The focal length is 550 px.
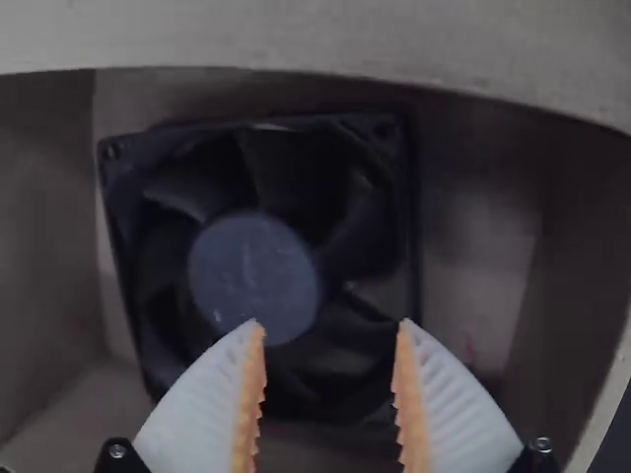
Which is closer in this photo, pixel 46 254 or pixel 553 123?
pixel 553 123

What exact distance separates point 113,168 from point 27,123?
0.036 m

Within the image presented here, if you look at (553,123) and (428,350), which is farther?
(553,123)

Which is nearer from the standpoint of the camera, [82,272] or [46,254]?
[46,254]

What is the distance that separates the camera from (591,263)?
4.11 inches

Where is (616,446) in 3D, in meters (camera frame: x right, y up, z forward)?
(0.119, -0.081, 0.174)

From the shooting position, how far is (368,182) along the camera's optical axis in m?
0.142

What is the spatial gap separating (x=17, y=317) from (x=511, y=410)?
16.5 centimetres

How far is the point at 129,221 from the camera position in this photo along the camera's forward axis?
0.161m

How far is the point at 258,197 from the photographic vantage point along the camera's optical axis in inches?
5.87

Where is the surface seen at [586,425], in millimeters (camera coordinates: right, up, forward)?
(48, -32, 83)

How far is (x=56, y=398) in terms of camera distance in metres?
0.182

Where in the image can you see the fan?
[257, 267]

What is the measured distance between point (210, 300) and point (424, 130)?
8.2 centimetres

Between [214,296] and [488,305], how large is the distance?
0.286 ft

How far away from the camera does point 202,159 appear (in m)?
0.150

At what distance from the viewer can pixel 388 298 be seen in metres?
0.155

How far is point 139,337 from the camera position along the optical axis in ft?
0.566
